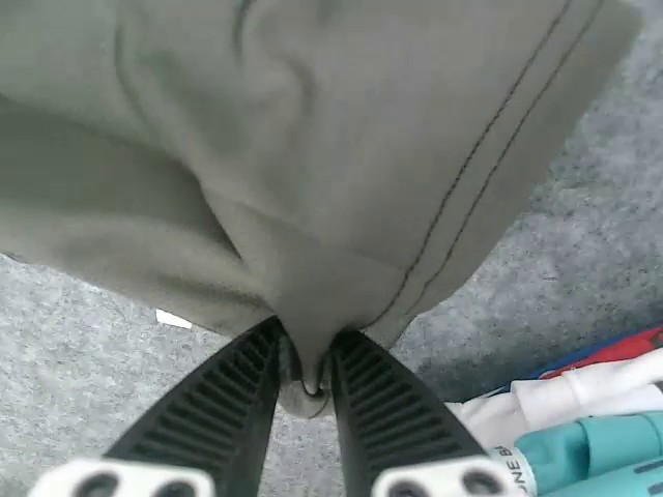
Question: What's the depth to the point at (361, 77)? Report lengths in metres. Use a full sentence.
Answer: The depth of the point at (361, 77) is 0.131 m.

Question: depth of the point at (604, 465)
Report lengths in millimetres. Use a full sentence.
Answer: The camera sees the point at (604, 465) at a depth of 141 mm.

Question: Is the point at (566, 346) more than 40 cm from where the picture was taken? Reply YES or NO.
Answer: NO

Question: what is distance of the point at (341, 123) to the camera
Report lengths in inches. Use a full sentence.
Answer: From the viewpoint of this photo, the point at (341, 123) is 5.3 in away.

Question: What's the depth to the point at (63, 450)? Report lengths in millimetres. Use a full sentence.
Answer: In this image, the depth of the point at (63, 450) is roughly 237 mm.

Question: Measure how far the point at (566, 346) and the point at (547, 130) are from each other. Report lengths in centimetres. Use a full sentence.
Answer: In the real scene, the point at (566, 346) and the point at (547, 130) are separated by 9.7 cm, point to point.

